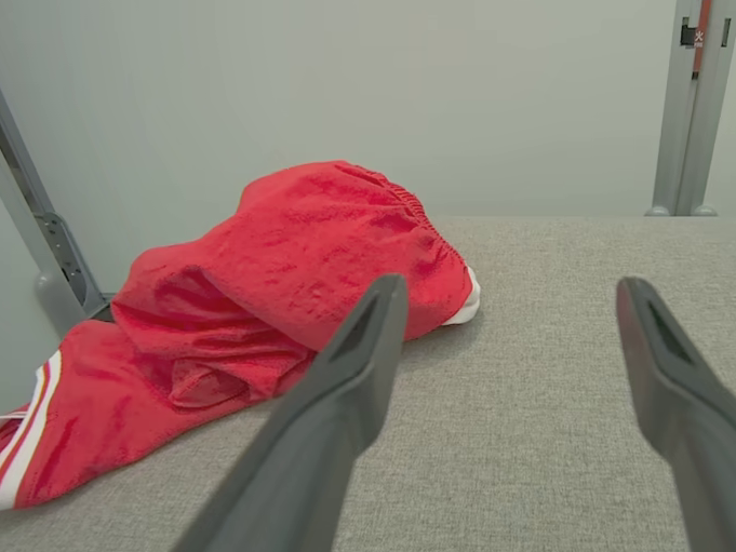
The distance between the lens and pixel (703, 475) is 0.06 meters.
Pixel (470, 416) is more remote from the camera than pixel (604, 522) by 0.06 meters.
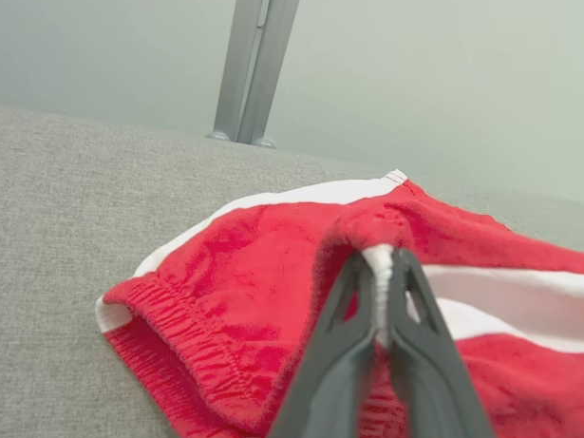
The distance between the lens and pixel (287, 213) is 0.31 meters.
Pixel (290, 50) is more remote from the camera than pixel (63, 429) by 0.51 meters.
